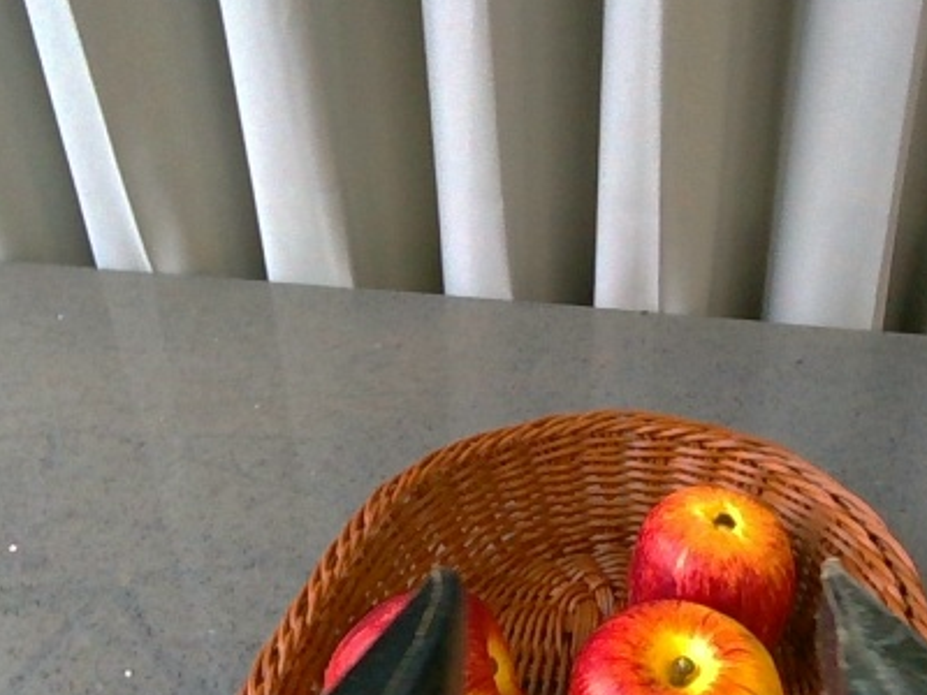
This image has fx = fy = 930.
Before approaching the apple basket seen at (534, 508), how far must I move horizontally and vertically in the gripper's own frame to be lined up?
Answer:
left: 1.6 cm; down: 20.3 cm
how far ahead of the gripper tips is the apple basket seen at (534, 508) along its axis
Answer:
roughly 29.2 cm
